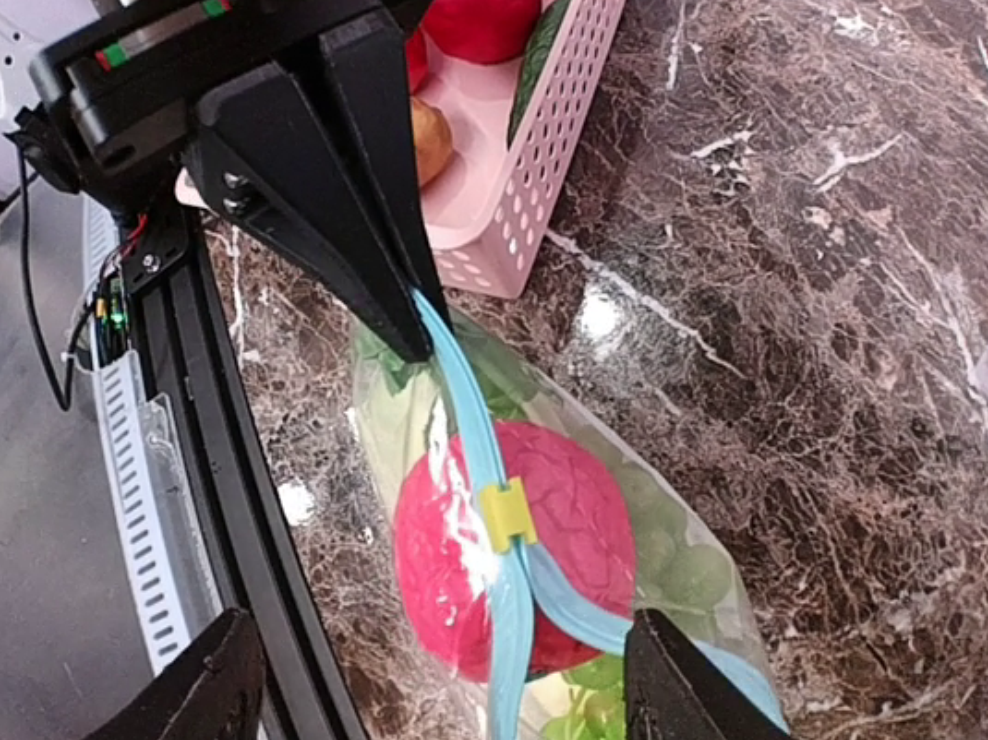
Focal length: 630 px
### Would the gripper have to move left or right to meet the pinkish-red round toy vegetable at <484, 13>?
right

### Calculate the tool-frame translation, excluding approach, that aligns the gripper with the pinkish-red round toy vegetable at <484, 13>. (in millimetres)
26 right; 106 up

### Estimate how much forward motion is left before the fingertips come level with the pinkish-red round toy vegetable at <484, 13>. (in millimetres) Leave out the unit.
348

